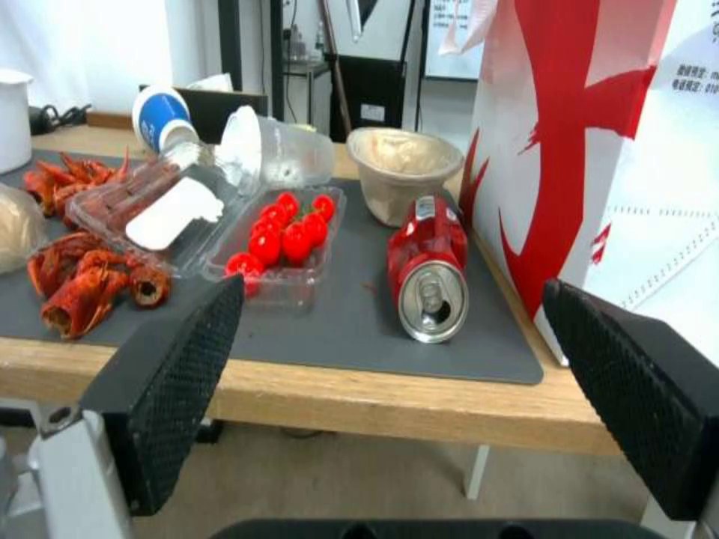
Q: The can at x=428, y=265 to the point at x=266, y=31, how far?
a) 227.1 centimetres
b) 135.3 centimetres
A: b) 135.3 centimetres
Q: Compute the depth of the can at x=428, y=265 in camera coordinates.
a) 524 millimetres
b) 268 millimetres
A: b) 268 millimetres
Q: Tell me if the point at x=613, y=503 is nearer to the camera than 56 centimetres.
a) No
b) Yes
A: a) No
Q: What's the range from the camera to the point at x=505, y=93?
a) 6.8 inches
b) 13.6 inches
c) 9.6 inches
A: b) 13.6 inches
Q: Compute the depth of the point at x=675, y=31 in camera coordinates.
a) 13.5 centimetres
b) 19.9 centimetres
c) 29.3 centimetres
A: b) 19.9 centimetres
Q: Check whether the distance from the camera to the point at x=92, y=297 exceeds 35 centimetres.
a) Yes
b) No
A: b) No
